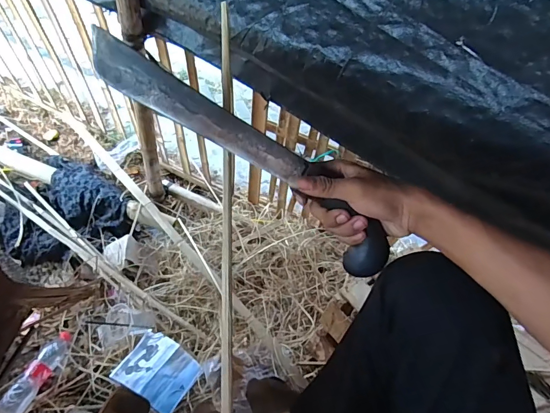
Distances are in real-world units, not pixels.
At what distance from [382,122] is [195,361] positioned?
0.789 m

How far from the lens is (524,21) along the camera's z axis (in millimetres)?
457

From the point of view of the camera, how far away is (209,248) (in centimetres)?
126.0

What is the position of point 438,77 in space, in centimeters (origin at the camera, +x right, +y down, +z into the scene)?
(21.8, -17.5, 50.8)

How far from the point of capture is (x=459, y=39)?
48.8 cm

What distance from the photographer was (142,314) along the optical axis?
1.126 metres

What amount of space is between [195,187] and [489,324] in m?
1.268

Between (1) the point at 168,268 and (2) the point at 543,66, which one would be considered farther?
(1) the point at 168,268

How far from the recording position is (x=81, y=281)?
1.191 m

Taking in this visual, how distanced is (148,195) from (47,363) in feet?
1.860

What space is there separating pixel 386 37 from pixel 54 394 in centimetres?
114.3

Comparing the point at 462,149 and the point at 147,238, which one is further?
the point at 147,238

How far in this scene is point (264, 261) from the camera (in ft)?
4.047

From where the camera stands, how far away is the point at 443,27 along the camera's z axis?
49.9 centimetres

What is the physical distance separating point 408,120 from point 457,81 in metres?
0.090

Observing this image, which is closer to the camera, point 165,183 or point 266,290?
point 266,290

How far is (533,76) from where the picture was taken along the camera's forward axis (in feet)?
1.494

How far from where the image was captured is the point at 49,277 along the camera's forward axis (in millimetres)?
1200

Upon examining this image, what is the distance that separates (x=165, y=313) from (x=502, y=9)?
1060mm

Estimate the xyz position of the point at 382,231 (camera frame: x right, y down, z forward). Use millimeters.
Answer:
(111, 25, 405)

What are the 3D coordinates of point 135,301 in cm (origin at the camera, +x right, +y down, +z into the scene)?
(-42.5, 28.4, 114.9)

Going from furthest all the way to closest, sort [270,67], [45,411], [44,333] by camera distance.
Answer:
[44,333] → [45,411] → [270,67]

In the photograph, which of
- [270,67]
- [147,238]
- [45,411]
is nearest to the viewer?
[270,67]
